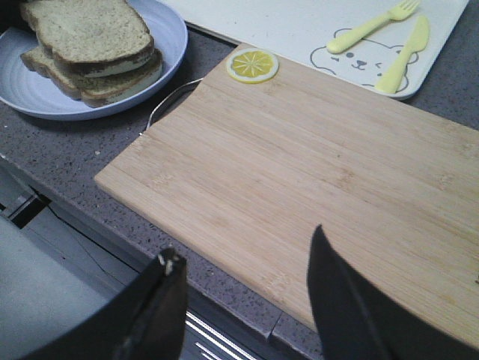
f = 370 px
### Which object has the larger distance to the gripper's fingertips, the wooden cutting board at (250, 165) or the yellow lemon at (251, 65)?
yellow lemon

### Quick one: is the gripper right or left of the bread at (93, 37) in the frame?
right

### Judging by the image, which way, down or up, should the bread at (93, 37) go to reach the wooden cutting board at (250, 165)?
down

